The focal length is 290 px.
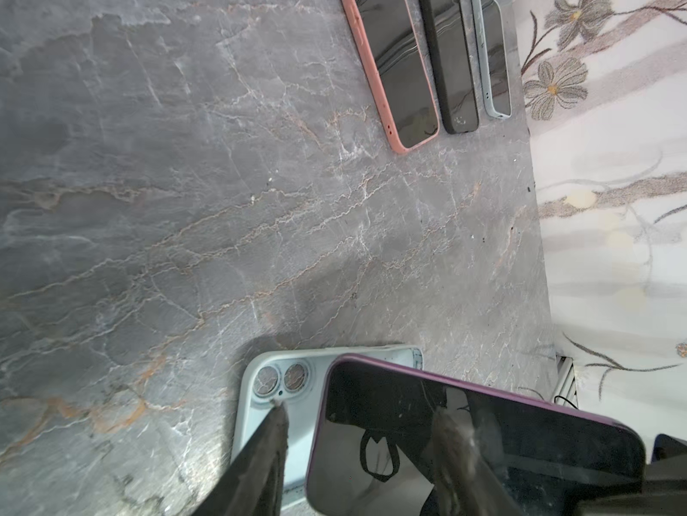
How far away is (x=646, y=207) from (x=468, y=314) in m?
0.441

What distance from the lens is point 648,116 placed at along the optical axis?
0.444 meters

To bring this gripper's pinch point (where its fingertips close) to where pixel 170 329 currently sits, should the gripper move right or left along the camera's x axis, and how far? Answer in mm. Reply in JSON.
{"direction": "left", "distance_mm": 82}

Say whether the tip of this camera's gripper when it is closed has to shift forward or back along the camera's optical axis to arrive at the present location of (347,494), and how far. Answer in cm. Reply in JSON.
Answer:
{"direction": "forward", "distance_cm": 4.0}

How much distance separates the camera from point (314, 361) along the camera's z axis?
0.596 feet

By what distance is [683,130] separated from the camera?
1.374 feet

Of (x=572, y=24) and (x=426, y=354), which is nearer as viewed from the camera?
(x=426, y=354)

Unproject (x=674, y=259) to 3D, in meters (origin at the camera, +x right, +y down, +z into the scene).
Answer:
(0.565, 0.002, 0.454)

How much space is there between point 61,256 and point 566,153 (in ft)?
2.333

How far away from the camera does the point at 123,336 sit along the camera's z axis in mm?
123

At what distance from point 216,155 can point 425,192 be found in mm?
188

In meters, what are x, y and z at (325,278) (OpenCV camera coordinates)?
(-0.011, 0.013, 0.190)

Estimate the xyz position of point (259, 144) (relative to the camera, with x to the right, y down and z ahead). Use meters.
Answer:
(-0.047, -0.060, 0.165)

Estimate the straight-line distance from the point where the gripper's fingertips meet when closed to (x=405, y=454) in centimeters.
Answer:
5.5

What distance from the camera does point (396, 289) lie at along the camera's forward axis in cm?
23.6

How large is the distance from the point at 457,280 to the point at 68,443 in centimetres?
29.6

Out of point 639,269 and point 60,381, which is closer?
point 60,381

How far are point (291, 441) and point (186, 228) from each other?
123 millimetres

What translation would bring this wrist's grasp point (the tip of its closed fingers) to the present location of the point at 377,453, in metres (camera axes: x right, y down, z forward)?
(0.011, 0.035, 0.039)

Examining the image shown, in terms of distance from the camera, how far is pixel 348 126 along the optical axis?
211mm

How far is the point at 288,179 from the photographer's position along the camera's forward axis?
17.6 cm

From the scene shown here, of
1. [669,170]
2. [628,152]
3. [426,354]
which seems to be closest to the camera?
[426,354]

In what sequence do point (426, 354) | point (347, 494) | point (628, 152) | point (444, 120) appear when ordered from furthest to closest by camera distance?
point (628, 152), point (444, 120), point (426, 354), point (347, 494)

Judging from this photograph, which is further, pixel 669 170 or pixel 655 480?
pixel 669 170

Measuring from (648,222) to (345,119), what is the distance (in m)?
0.592

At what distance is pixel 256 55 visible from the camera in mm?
167

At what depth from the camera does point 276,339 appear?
0.545ft
